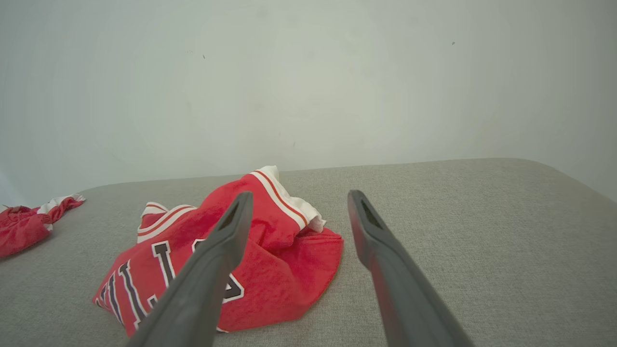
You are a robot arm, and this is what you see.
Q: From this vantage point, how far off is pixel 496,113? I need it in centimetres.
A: ~53.6 cm.
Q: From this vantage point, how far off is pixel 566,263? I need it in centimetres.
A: ~20.5 cm.
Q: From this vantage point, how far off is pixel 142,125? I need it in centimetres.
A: ~67.0 cm.
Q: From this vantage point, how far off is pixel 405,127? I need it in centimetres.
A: ~58.2 cm.
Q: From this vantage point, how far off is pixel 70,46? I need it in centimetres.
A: ~58.7 cm.
